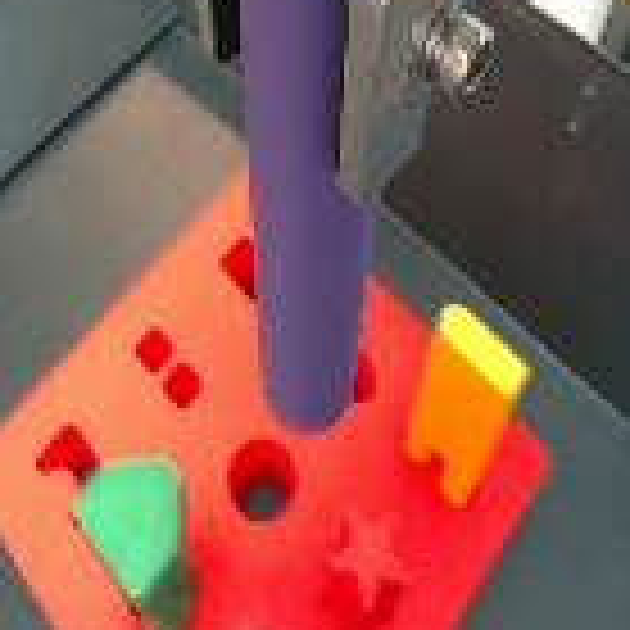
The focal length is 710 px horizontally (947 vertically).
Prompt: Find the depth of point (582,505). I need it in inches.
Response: 18 inches

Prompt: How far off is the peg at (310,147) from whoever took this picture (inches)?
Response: 6 inches

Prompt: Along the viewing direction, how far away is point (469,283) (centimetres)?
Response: 50 centimetres

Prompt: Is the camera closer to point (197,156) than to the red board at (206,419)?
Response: No

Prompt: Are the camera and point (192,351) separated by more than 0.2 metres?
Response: Yes

